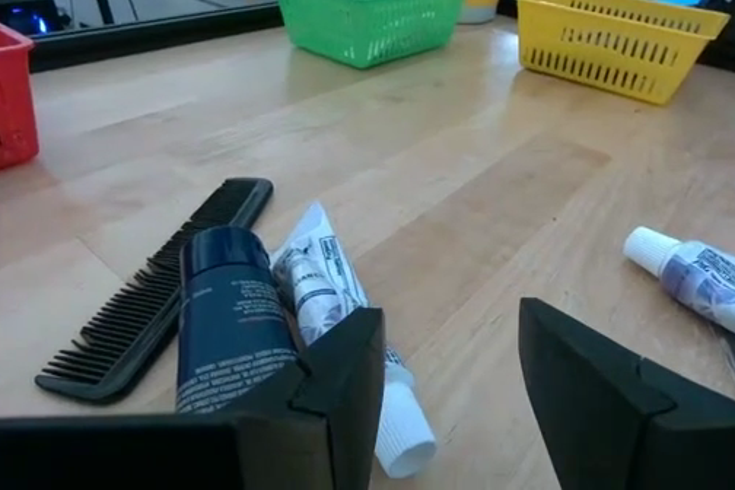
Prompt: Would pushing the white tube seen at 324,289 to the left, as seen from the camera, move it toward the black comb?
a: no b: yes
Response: b

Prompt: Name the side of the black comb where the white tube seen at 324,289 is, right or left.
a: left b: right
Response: b

